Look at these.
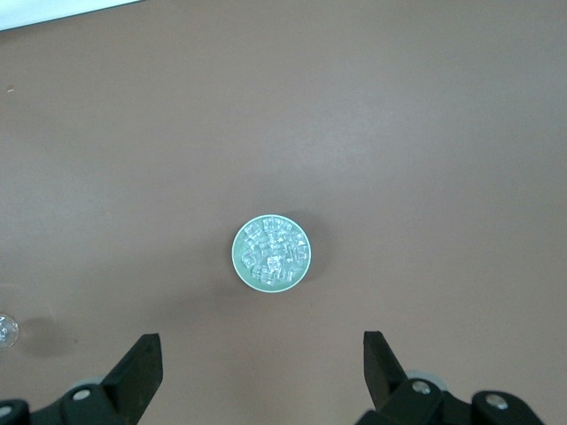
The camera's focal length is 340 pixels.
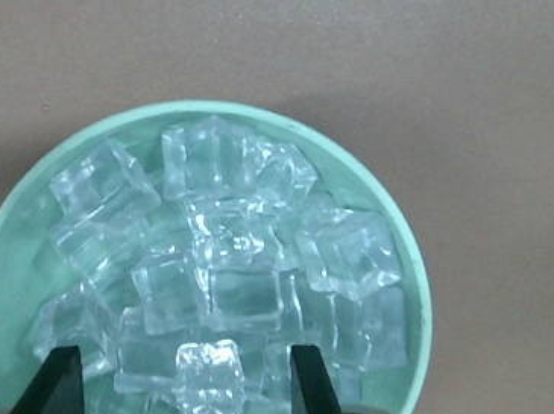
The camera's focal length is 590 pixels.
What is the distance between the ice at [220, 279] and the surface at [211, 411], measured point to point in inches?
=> 1.7 inches.
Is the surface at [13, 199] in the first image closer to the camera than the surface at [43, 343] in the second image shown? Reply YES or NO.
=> NO.
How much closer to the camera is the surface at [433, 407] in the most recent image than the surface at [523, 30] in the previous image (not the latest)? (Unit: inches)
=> 13.4 inches.
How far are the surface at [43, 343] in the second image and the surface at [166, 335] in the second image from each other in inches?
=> 1.5 inches.
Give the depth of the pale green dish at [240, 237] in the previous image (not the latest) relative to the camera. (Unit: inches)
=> 23.1 inches.
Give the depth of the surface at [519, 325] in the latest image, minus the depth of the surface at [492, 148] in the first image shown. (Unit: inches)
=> -14.4 inches.
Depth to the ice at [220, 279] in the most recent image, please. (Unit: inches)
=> 7.4 inches.
